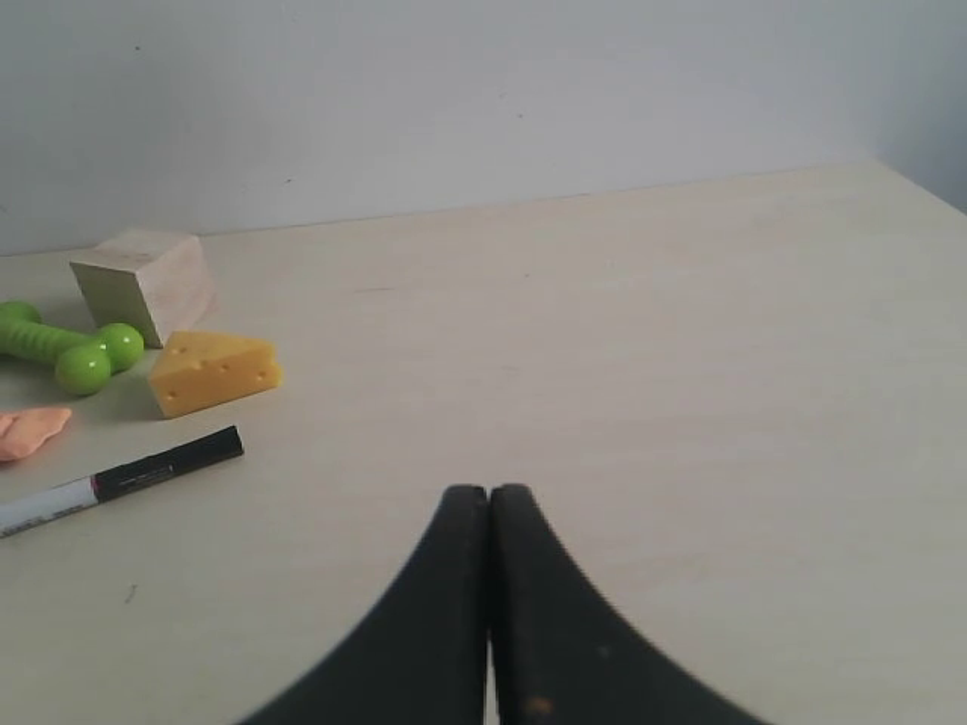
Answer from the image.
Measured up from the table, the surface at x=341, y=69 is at 13.2 centimetres.
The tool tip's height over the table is 17.4 centimetres.
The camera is 26.7 centimetres above the table.
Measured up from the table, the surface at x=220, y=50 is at 15.5 centimetres.
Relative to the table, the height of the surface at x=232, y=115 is 10.4 centimetres.
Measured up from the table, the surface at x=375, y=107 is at 9.9 centimetres.
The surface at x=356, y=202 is 1.7 centimetres above the table.
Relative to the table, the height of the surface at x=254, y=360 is 2.4 centimetres.
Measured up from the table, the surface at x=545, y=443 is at 0.0 centimetres.
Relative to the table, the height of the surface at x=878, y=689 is 0.0 centimetres.
